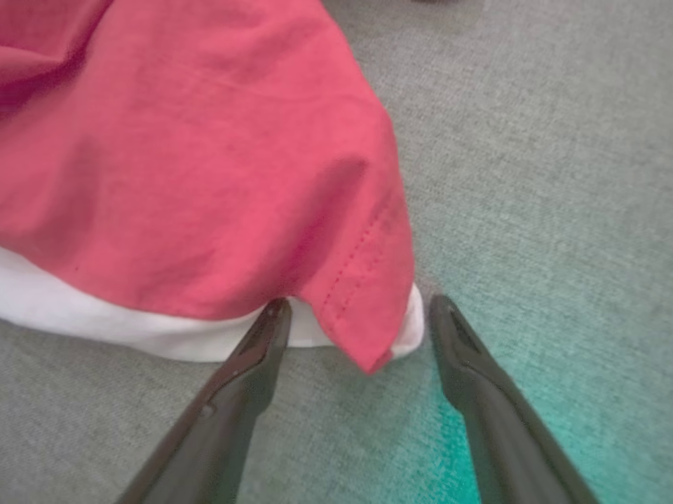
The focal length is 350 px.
I want to know how far point <7, 390> is from the camera.
Answer:
~0.114 m
I want to know how far the shorts located at <149, 175> is from the camera.
Answer:
~0.099 m
I want to know how far point <655, 36> is from the camera.
Answer:
~0.134 m
I want to know how far point <420, 227> is from the camera.
Answer:
~0.110 m
I want to know how far point <364, 358> is from the camera.
Answer:
~0.081 m
I want to know how far point <132, 40> is from the camera.
Answer:
~0.107 m
What's the depth to point <266, 111>?
Answer:
~0.103 m
How far off is point <94, 272> from whoever took this picture?
Answer:
~0.099 m
